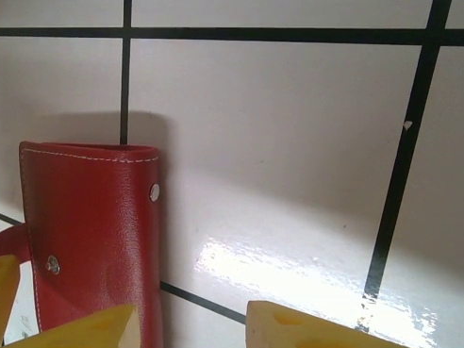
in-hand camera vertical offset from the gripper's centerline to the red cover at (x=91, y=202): 0.2 inches up
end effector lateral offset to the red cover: 1.4 inches left
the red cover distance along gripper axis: 2.1 inches
